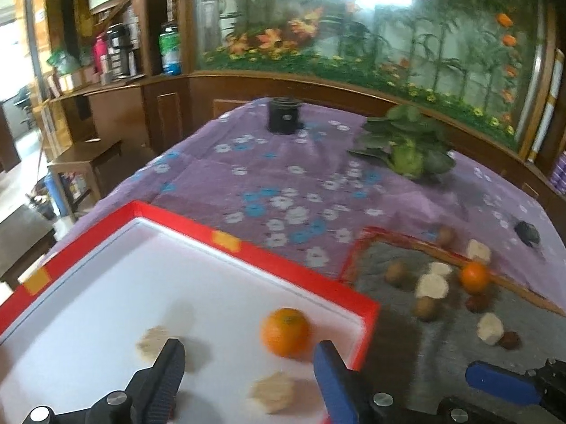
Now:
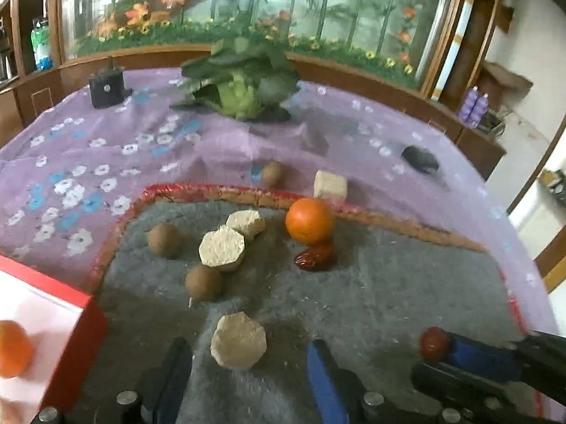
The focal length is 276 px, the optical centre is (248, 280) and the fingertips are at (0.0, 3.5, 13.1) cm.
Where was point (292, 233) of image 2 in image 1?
[464, 284]
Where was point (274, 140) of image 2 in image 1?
[441, 206]
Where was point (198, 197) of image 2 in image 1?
[406, 245]
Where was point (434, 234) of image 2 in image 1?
[536, 298]
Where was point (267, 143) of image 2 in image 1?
[441, 210]
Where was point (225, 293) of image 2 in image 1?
[433, 317]
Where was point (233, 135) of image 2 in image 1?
[414, 196]
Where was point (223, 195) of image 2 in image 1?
[420, 247]
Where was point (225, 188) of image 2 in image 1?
[420, 241]
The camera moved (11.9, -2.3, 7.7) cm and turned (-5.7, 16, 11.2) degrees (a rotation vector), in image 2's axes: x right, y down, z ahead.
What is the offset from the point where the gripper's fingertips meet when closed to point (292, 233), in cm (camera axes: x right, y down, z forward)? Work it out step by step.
In image 1: (464, 284)
Lens distortion: too large to triangulate
Depth by eye ≈ 19.4 cm
Right of the camera = (x − centre x) × depth / focal length = (292 − 248) × 19.4 / 276 = 3.1 cm
Down from the camera = (y − centre y) × depth / focal length = (233 − 280) × 19.4 / 276 = -3.3 cm
From the fingertips = (right, down, depth) − fingertips = (3.1, -3.3, 19.4) − (0.0, 3.5, 13.1) = (3.1, -6.8, 6.3) cm
Between the fingers? no
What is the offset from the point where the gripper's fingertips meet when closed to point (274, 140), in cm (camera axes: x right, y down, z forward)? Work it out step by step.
In image 1: (441, 206)
Lens distortion: too large to triangulate
Depth by eye ≈ 27.9 cm
Right of the camera ≈ 2.9 cm
Down from the camera ≈ -15.7 cm
From the fingertips = (right, down, depth) − fingertips = (2.9, -15.7, 27.9) − (0.0, 3.5, 13.1) = (2.9, -19.2, 14.8) cm
Between the fingers? no
